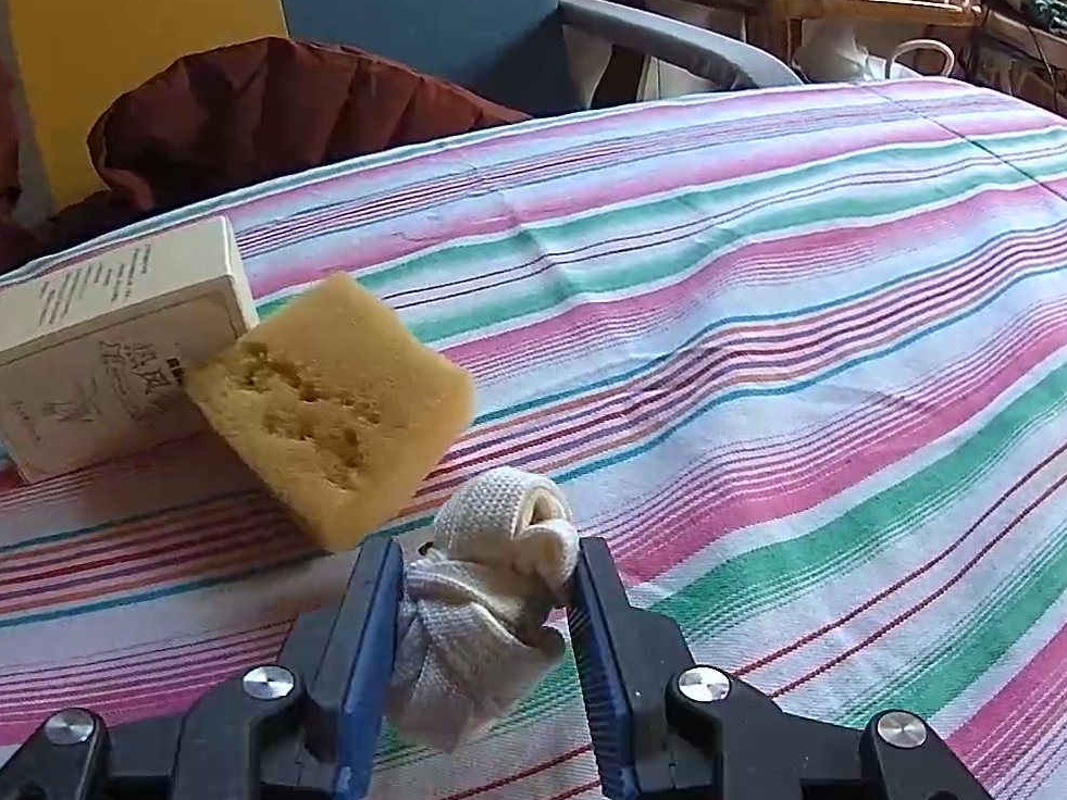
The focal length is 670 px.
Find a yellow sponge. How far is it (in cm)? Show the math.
Position in the image: (325, 398)
Endpoints: (257, 474), (412, 336)
Apparent size = √((412 - 257)² + (474 - 336)²) = 208 px
Physical size ≈ 5.4 cm
Distance from the camera = focal length · physical size / apparent size = 670 · 5.4 / 208 = 17.4 cm
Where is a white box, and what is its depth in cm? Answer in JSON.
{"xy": [78, 359], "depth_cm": 17.6}
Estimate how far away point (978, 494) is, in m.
0.145
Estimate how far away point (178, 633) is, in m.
0.146
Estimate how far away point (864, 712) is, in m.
0.109
